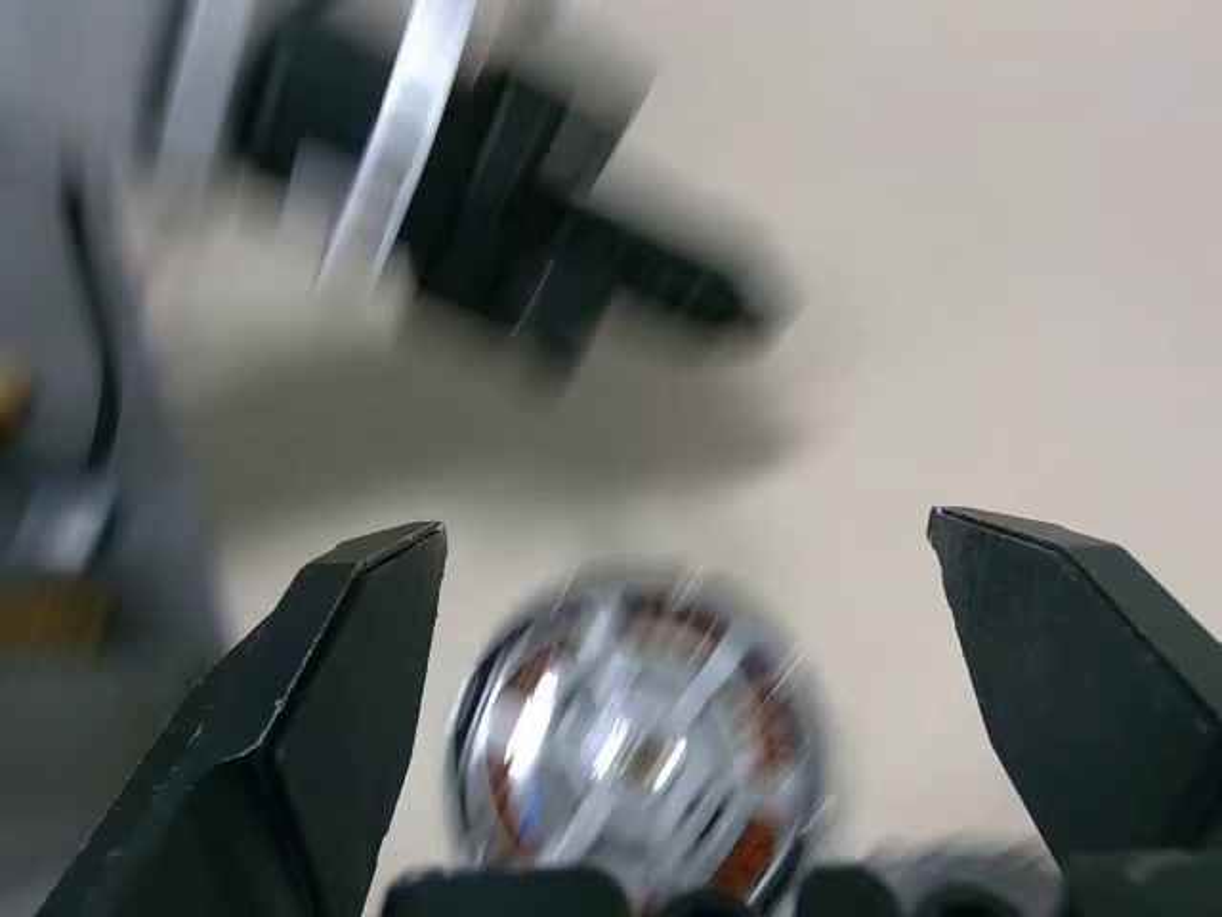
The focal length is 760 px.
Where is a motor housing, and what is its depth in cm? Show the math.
Position in the image: (642, 738)
Edges: (463, 690), (823, 790)
Size in pixels = sqrt((823 - 463)^2 + (790 - 690)^2) = 374 px
Physical size: about 9.7 cm
Distance = focal length * physical size / size in pixels = 760 * 9.7 / 374 = 19.7 cm
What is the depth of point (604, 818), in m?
0.191
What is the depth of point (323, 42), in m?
0.126
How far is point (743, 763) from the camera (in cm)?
19.6
